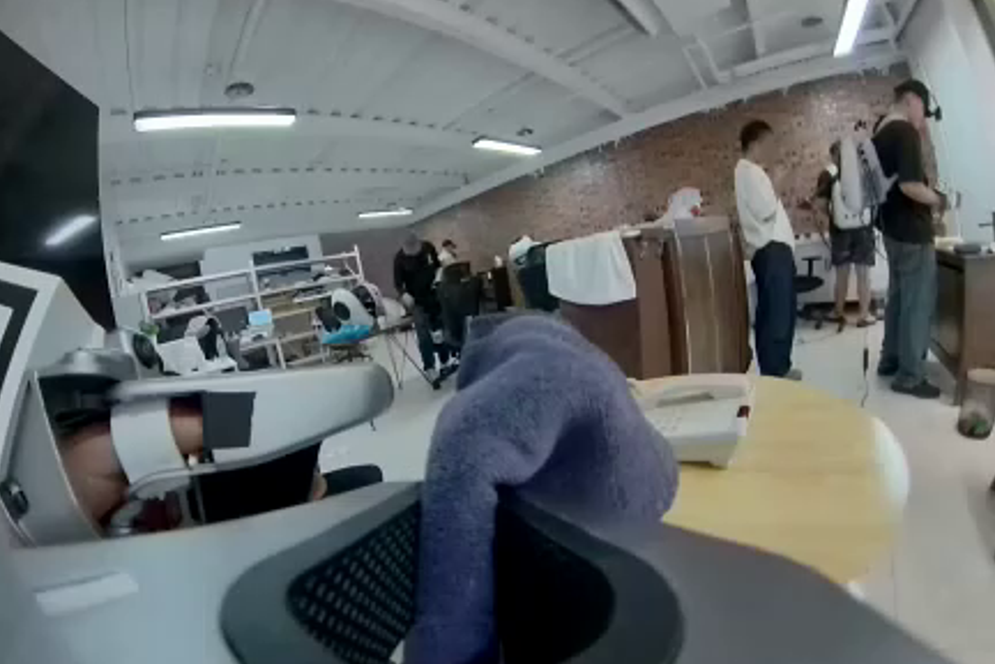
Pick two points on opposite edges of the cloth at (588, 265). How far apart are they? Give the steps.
Real size ≈ 22.7 cm
Edge pixels: (583, 239), (595, 302)
Size in pixels = √((595 - 583)² + (302 - 239)²) = 64 px
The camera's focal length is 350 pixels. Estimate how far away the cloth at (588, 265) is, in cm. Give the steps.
Depth = focal length × real size / size in pixels = 350 × 22.7 / 64 = 124.1 cm
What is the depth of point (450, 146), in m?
4.360
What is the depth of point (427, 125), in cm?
383.2
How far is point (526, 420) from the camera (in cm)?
9.3
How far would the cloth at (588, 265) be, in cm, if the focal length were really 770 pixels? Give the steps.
Depth = focal length × real size / size in pixels = 770 × 22.7 / 64 = 273.1 cm
